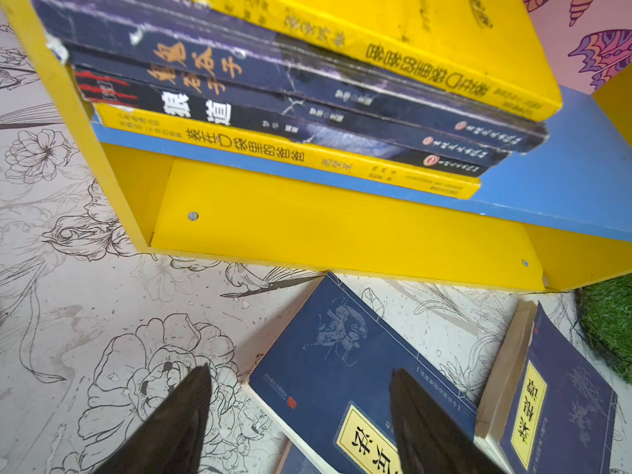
Towing the yellow book at pixel <186, 130> and the top navy book at pixel <168, 33> away from the lens together, is the yellow book at pixel <186, 130> the trailing one?
Options: no | yes
no

When a scanner sweeps this picture from top to bottom, does it reach the top navy book at pixel <168, 33> earlier than the yellow book at pixel <186, 130>?
Options: no | yes
yes

Does the top navy book at pixel <168, 33> fall short of being as far from the camera as the yellow book at pixel <186, 130>?
Options: yes | no
yes

